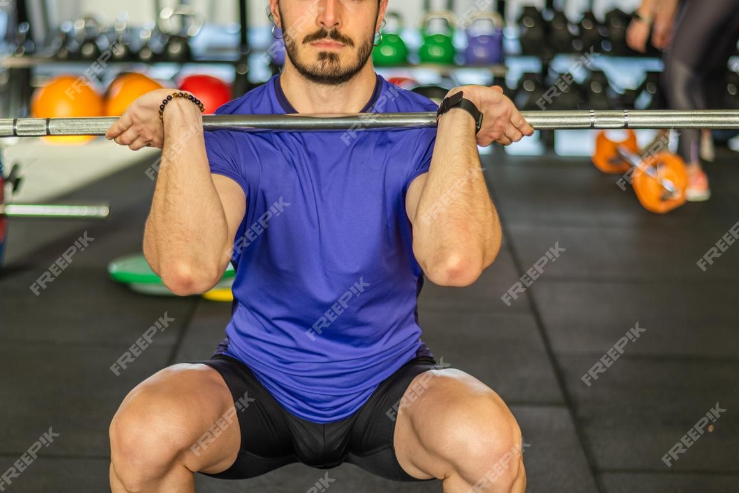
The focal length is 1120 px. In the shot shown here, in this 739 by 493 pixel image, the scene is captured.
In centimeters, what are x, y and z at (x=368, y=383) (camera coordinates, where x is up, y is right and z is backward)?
(-21, 0, -170)

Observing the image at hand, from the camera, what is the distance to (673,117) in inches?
72.5

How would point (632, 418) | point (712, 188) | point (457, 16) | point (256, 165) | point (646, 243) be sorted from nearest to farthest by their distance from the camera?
point (256, 165), point (632, 418), point (646, 243), point (712, 188), point (457, 16)

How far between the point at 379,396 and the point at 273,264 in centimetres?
26

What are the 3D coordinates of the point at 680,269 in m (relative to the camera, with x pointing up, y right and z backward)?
(-0.08, 1.02, -3.70)

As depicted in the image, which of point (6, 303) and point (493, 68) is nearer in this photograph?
point (6, 303)

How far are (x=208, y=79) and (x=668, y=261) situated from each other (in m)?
2.44

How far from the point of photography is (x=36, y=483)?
2240 millimetres

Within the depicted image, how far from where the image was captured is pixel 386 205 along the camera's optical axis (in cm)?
173

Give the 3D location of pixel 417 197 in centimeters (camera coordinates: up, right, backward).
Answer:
(7, 7, -171)

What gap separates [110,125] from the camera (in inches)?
69.1

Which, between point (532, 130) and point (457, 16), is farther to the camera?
point (457, 16)

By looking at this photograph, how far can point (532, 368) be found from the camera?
2.88 meters

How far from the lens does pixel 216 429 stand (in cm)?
159

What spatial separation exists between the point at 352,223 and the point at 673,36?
310 cm

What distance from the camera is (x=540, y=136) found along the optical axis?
5.58 metres

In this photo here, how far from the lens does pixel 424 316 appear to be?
328 centimetres

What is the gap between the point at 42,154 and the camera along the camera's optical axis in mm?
5164

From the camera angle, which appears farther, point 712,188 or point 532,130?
point 712,188

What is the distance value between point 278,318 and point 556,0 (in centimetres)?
595

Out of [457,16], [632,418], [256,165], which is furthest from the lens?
[457,16]

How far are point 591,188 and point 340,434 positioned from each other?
3295 millimetres

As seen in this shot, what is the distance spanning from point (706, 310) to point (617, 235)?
2.65 ft
